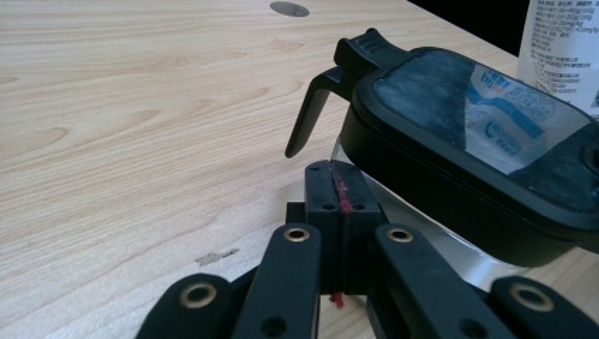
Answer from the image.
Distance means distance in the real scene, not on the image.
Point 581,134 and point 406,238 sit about 9cm from each other.
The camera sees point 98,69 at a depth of 22cm.
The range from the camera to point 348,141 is 9cm.
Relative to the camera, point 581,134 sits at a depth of 11cm.
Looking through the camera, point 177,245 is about 14cm away.
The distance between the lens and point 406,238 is 7cm.
